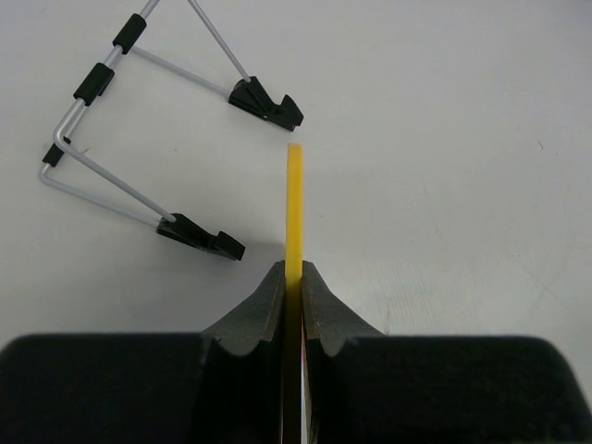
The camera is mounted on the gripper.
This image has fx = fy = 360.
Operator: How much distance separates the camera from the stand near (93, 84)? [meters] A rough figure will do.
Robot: 0.30m
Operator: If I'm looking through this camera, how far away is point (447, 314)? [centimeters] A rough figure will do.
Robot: 37cm
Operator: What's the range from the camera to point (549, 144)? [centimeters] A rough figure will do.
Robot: 49cm
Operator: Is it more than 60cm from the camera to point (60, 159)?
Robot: No
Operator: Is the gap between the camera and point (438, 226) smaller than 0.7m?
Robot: Yes
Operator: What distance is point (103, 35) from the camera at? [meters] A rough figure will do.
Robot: 0.34m
